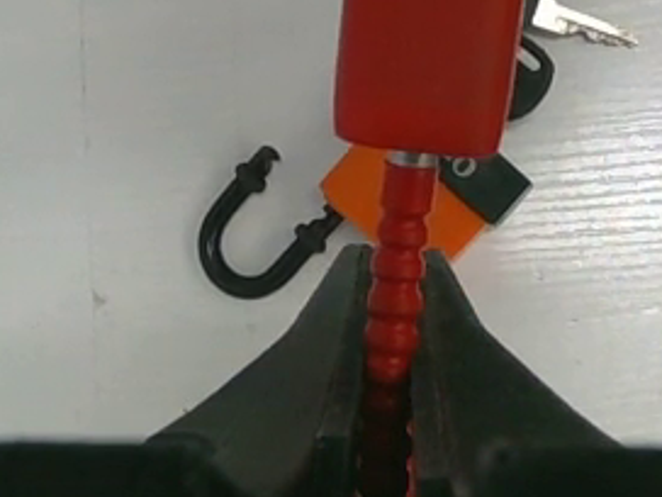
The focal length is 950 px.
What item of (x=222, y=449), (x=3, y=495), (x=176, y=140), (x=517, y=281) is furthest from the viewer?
(x=176, y=140)

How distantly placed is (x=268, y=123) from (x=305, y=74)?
0.02m

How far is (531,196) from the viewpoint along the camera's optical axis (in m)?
0.27

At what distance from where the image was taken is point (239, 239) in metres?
0.28

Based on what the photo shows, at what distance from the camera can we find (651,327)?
0.26 m

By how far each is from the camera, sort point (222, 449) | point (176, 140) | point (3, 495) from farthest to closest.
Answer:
1. point (176, 140)
2. point (222, 449)
3. point (3, 495)

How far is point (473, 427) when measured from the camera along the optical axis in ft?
0.26

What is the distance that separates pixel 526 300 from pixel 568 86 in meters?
0.06

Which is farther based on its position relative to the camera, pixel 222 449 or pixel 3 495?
pixel 222 449

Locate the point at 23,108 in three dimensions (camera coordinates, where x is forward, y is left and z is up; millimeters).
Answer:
(298, 95, 44)

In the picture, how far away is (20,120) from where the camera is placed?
298 millimetres

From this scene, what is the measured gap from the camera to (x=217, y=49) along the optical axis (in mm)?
287

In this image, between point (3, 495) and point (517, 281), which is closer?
point (3, 495)

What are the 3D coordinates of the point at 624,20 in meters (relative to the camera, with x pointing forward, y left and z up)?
(0.264, -0.085, 0.066)

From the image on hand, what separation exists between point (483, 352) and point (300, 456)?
3.3 centimetres

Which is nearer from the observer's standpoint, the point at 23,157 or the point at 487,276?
the point at 487,276

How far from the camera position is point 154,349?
0.29m

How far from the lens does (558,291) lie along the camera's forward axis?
266 mm

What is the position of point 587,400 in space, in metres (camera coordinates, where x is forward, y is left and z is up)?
(0.264, -0.072, -0.042)

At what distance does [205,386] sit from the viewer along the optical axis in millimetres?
284

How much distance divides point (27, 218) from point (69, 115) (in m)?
0.03

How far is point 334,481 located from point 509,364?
0.120 ft

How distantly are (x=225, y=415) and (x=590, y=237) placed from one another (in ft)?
0.65
